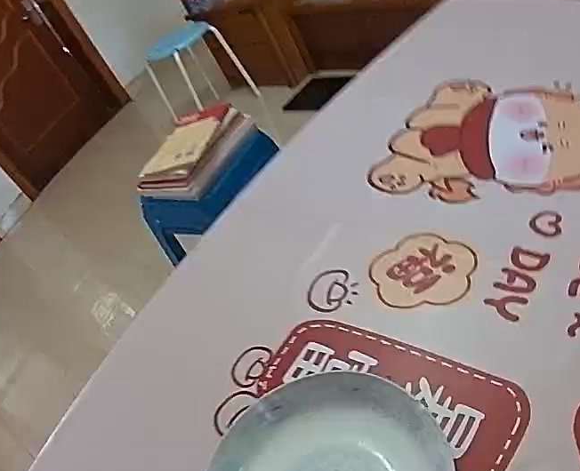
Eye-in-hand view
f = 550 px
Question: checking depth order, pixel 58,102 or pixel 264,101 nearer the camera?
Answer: pixel 264,101

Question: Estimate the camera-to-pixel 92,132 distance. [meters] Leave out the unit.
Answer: 3.46

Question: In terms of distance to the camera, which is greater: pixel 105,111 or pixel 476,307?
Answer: pixel 105,111

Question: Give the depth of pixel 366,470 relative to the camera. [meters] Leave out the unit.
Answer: 0.33

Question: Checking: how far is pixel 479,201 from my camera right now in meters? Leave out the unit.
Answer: 0.47

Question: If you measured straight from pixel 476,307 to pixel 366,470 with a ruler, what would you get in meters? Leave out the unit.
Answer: 0.15

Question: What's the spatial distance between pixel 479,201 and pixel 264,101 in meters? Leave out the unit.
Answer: 2.20

